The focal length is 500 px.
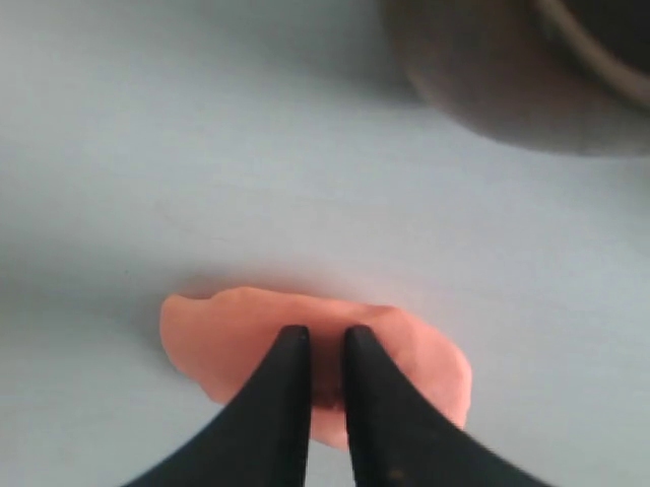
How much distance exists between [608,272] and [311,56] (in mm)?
97

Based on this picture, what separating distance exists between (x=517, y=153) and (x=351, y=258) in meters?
0.05

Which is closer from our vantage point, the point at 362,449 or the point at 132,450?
the point at 362,449

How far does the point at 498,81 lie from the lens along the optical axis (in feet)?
0.22

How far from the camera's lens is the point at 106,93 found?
13.0cm

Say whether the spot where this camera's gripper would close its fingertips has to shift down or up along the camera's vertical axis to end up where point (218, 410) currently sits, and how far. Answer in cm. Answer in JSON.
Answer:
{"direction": "down", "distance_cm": 2.1}

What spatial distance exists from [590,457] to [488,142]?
97 millimetres

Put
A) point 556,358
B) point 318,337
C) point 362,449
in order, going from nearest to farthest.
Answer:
point 362,449 < point 318,337 < point 556,358

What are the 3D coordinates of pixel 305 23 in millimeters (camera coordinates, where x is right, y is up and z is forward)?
(-5, 50, 125)

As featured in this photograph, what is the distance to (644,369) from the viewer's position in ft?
0.46

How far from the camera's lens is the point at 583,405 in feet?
0.47

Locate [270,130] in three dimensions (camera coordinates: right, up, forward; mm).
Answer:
(-14, 24, 130)

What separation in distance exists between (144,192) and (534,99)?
0.10 m

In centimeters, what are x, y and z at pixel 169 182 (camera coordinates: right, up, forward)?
(-4.1, 1.1, 13.4)

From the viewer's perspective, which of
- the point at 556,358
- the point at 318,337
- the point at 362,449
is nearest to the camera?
the point at 362,449

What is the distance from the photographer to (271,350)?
101mm

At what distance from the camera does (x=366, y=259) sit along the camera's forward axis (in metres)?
0.14

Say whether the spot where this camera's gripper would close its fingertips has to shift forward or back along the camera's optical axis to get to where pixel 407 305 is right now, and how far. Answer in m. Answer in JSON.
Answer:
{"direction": "forward", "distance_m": 0.019}

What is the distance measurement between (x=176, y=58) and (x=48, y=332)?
8.5 cm

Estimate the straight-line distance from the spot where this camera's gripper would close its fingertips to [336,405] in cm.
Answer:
1.0

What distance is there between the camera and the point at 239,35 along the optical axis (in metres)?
0.13

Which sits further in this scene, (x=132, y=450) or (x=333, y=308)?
(x=132, y=450)

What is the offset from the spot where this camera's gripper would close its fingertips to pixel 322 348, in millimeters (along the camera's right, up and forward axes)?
(-2, 4, -1)

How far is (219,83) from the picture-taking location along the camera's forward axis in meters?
0.13

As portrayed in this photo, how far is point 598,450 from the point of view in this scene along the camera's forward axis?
0.15m

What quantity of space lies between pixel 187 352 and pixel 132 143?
56 millimetres

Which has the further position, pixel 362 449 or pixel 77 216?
pixel 77 216
